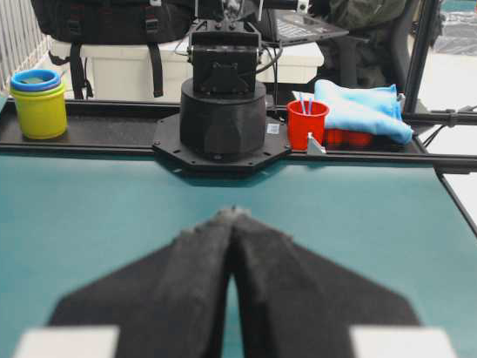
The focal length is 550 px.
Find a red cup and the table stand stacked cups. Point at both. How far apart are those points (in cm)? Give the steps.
Red cup: pixel (308, 122), depth ~ 81.6 cm
Table stand stacked cups: pixel (37, 104), depth ~ 83.5 cm
Difference in the image plane ~ 40.6 cm
Depth difference = 83.5 - 81.6 = 1.9 cm
Distance = sqrt(difference in the image plane**2 + depth difference**2) = sqrt(40.6**2 + 1.9**2) = 40.6 cm
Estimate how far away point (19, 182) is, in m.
0.757
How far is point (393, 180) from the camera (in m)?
0.781
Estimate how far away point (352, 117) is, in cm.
86.0
